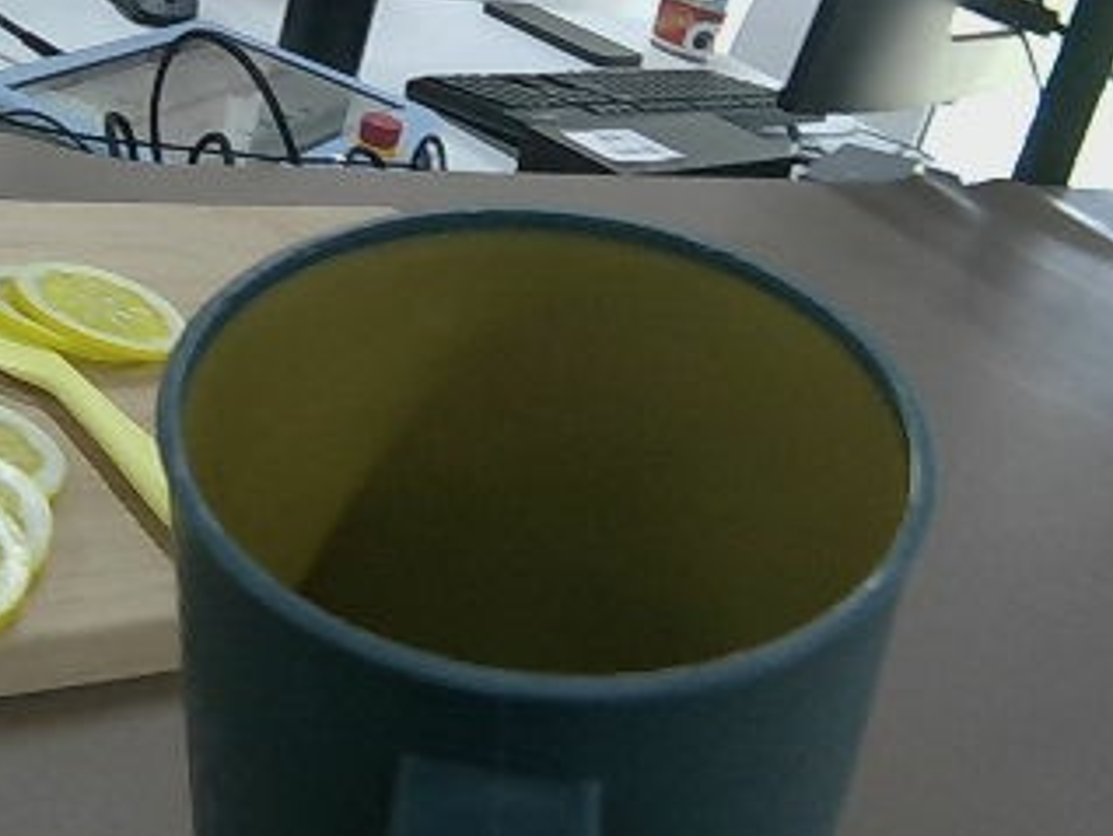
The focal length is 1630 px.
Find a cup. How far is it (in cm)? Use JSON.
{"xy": [603, 701], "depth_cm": 13.7}
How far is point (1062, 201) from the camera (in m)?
1.115
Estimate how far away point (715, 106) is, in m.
1.424
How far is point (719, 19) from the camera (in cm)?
174.1
